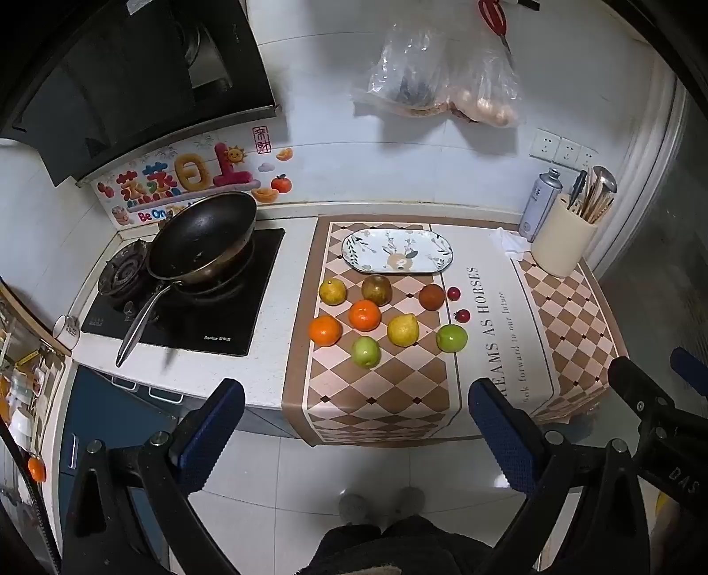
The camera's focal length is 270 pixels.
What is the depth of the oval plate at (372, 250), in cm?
67.4
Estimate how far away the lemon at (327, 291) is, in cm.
55.0
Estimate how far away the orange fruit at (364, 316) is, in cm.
52.3
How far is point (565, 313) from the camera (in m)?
0.551
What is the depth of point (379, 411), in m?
0.452
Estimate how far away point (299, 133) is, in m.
0.578
